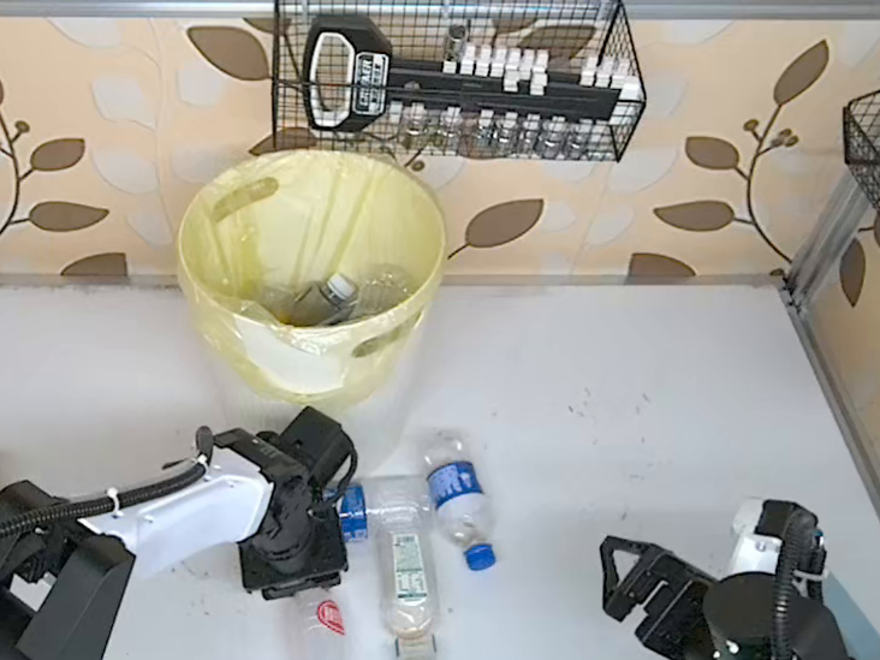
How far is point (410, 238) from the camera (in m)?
0.942
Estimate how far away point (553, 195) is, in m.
1.171
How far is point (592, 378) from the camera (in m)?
1.144
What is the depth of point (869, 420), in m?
1.130
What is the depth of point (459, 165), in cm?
112.0
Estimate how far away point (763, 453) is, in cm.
104.5
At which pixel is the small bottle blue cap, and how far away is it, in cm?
(457, 492), 95.5 cm
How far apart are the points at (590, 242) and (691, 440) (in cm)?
31.1
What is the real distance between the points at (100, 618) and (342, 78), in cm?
57.8
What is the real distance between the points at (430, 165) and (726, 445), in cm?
49.2
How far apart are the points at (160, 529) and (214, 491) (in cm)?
7.2
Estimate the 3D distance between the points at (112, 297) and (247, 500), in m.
0.651
